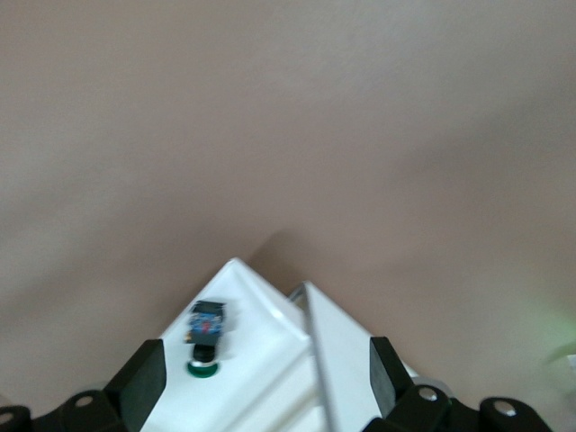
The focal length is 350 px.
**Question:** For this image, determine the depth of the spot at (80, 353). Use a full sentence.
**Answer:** Looking through the camera, the spot at (80, 353) is about 0.494 m away.

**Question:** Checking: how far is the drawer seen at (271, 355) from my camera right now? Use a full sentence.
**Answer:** The drawer seen at (271, 355) has a depth from the camera of 0.419 m.

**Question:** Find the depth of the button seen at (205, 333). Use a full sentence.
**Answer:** As far as I can tell, the button seen at (205, 333) is 0.375 m from the camera.

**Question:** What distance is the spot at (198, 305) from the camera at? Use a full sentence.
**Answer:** The picture puts the spot at (198, 305) at a depth of 0.384 m.

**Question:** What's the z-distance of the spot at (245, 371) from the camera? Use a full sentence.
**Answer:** The scene depth at the spot at (245, 371) is 0.423 m.

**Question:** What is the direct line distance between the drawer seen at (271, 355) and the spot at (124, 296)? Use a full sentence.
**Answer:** The actual distance between the drawer seen at (271, 355) and the spot at (124, 296) is close to 0.221 m.

